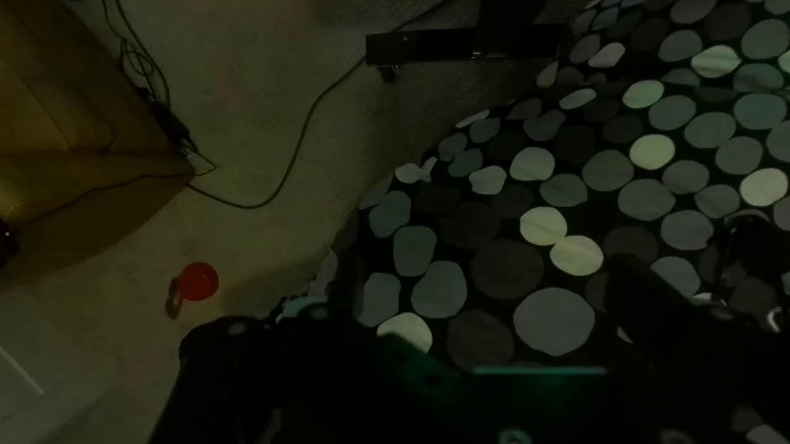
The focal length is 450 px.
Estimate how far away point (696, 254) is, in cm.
49.3
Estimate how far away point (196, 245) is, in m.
1.439
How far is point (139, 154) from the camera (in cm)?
116.6
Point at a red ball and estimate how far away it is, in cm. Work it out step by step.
Pixel: (199, 278)
Edges: (177, 281), (218, 281)
Apparent size = 218 − 177 = 41 px
Physical size ≈ 13.5 cm
Distance = focal length × physical size / apparent size = 450 × 13.5 / 41 = 148.2 cm
